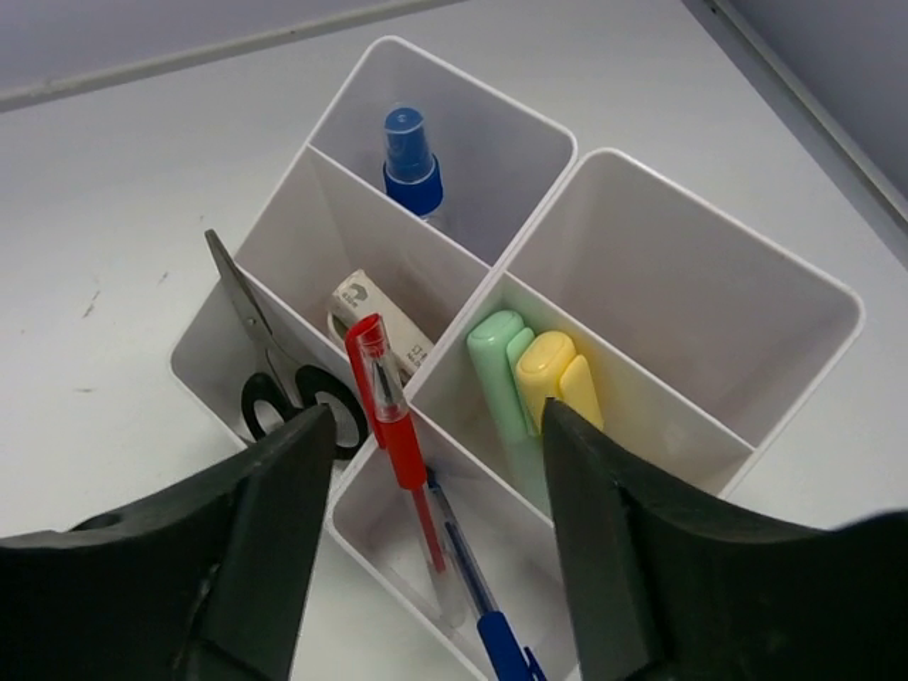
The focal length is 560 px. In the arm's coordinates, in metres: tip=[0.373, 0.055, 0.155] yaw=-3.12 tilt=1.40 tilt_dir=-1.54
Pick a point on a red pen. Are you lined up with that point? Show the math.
Red pen: pixel (376, 375)
Going straight down, the gripper lands at: (452, 474)
Gap right in the picture: about -0.020 m
Gap up in the picture: about 0.018 m
Picture right, in the arm's axes = (cos(yaw), sin(yaw)) = (cos(-3.12), sin(-3.12)) = (-1.000, -0.022)
Picture up, in the arm's axes = (-sin(yaw), cos(yaw)) = (0.022, -1.000)
Move = gap right * picture right + gap up * picture up = -0.020 * (-1.000, -0.022) + 0.018 * (0.022, -1.000) = (0.020, -0.018) m
Goal = tip + move = (0.373, 0.055) + (0.020, -0.018) = (0.393, 0.037) m
Length of the move = sqrt(0.020^2 + (-0.018)^2) = 0.027 m
Lined up (within 0.02 m)? 0.027 >= 0.02, so no
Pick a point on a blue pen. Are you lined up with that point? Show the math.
Blue pen: pixel (505, 656)
Going straight down, the gripper lands at: (452, 474)
Gap right in the picture: about 0.016 m
Gap up in the picture: about -0.056 m
Picture right, in the arm's axes = (cos(yaw), sin(yaw)) = (cos(-3.12), sin(-3.12)) = (-1.000, -0.022)
Picture up, in the arm's axes = (-sin(yaw), cos(yaw)) = (0.022, -1.000)
Move = gap right * picture right + gap up * picture up = 0.016 * (-1.000, -0.022) + (-0.056) * (0.022, -1.000) = (-0.017, 0.056) m
Goal = tip + move = (0.373, 0.055) + (-0.017, 0.056) = (0.356, 0.111) m
Length of the move = sqrt((-0.017)^2 + 0.056^2) = 0.059 m
Lined up (within 0.02 m)? 0.059 >= 0.02, so no
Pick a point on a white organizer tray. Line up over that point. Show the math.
White organizer tray: pixel (707, 332)
Going straight down, the gripper lands at: (452, 474)
Gap right in the picture: about 0.094 m
Gap up in the picture: about 0.046 m
Picture right, in the arm's axes = (cos(yaw), sin(yaw)) = (cos(-3.12), sin(-3.12)) = (-1.000, -0.022)
Picture up, in the arm's axes = (-sin(yaw), cos(yaw)) = (0.022, -1.000)
Move = gap right * picture right + gap up * picture up = 0.094 * (-1.000, -0.022) + 0.046 * (0.022, -1.000) = (-0.093, -0.048) m
Goal = tip + move = (0.373, 0.055) + (-0.093, -0.048) = (0.280, 0.007) m
Length of the move = sqrt((-0.093)^2 + (-0.048)^2) = 0.105 m
Already lined up (within 0.02 m)? 0.105 >= 0.02, so no
